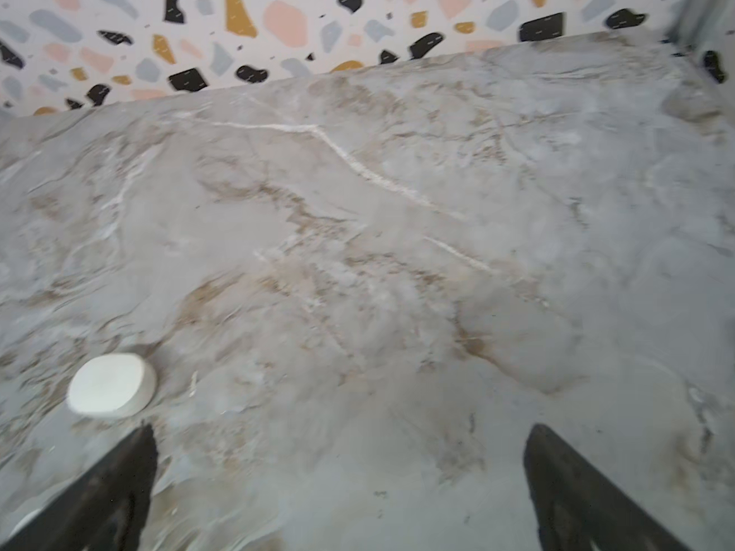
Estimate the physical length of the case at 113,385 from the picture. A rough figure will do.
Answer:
0.07 m
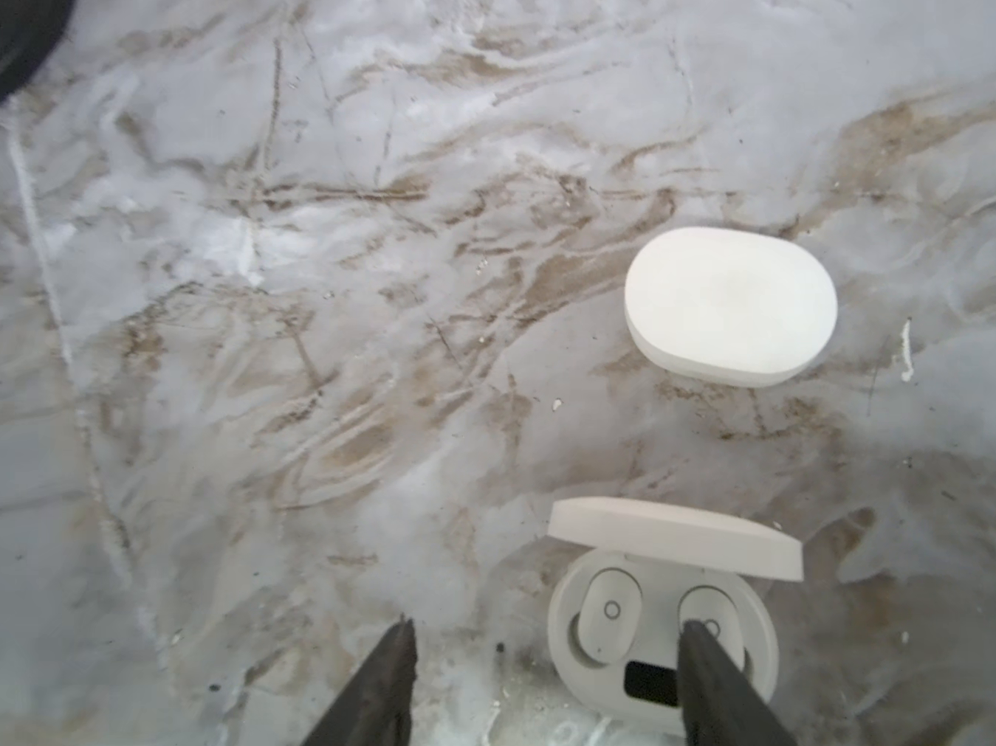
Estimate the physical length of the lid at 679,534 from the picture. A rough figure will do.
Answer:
0.06 m
